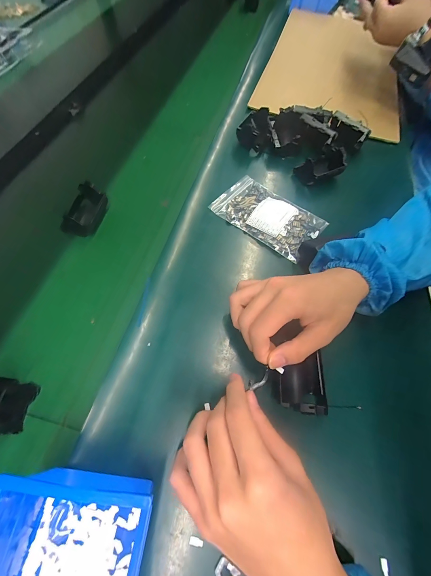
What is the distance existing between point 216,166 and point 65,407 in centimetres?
39.6

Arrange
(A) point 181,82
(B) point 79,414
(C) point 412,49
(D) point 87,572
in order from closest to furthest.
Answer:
(D) point 87,572 → (B) point 79,414 → (C) point 412,49 → (A) point 181,82

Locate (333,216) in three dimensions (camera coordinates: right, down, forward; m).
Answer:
(0.203, -0.122, 0.413)

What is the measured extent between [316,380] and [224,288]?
14.8cm

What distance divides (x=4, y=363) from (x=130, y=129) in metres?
0.426

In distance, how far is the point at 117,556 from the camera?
194mm

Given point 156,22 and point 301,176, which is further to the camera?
point 156,22

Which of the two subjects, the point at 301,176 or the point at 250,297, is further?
the point at 301,176

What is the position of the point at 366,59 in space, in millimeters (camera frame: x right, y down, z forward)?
(379, -571, 605)

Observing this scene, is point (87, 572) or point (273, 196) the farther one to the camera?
point (273, 196)

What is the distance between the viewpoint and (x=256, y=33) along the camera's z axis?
2.417ft

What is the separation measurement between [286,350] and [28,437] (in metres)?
0.266

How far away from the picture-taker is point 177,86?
1.038m

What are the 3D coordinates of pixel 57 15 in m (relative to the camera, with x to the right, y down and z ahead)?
(-0.560, -0.963, 0.854)

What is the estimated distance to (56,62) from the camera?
2.266ft

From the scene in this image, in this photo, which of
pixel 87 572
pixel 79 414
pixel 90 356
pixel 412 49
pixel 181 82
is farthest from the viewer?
pixel 181 82

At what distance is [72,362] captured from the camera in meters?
0.291

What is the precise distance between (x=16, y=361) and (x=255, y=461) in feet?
0.913

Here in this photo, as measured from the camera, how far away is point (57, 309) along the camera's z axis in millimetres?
322

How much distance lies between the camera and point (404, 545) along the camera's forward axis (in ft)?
0.748

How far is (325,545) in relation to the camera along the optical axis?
0.505 feet

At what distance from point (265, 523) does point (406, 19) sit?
86.0cm

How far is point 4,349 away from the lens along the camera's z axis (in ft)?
0.914
